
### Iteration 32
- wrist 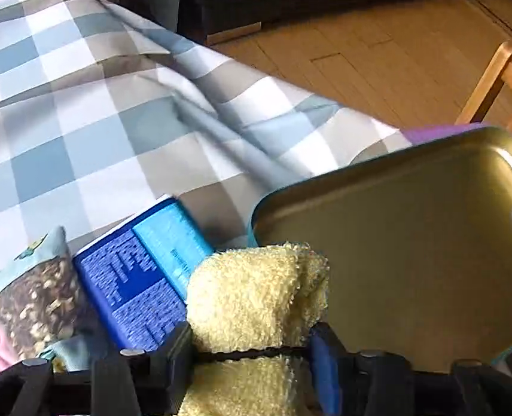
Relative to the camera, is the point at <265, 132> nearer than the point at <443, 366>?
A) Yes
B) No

B

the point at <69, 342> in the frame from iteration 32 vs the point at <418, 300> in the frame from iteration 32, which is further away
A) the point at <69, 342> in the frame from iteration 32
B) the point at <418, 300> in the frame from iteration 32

B


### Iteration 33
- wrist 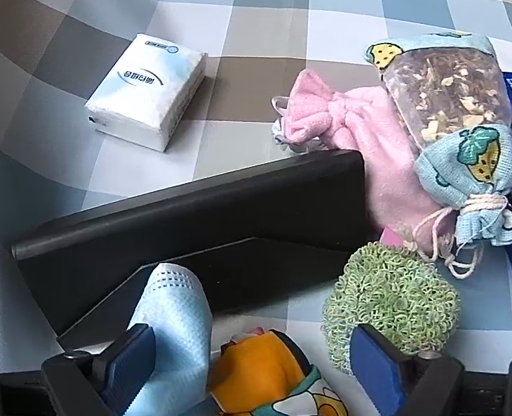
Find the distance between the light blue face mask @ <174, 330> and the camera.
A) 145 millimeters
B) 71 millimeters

A

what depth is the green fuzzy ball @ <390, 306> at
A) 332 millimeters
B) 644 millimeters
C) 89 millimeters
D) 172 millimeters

D

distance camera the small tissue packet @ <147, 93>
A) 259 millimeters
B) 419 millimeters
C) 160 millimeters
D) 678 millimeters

A

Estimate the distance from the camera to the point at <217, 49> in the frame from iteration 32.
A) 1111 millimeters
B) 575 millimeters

A

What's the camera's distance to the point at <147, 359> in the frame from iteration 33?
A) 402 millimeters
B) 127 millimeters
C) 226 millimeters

B

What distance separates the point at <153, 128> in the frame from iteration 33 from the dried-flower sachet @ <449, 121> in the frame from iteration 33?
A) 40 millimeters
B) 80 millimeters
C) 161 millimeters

C

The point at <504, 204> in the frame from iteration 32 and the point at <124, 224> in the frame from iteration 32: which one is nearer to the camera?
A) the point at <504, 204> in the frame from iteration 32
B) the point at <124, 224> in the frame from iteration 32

B

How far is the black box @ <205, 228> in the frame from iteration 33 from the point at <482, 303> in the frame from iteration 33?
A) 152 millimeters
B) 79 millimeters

A

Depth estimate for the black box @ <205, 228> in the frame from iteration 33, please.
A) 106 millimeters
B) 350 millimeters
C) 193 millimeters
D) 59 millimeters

C

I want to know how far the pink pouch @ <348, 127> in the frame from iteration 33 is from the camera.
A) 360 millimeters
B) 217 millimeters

B

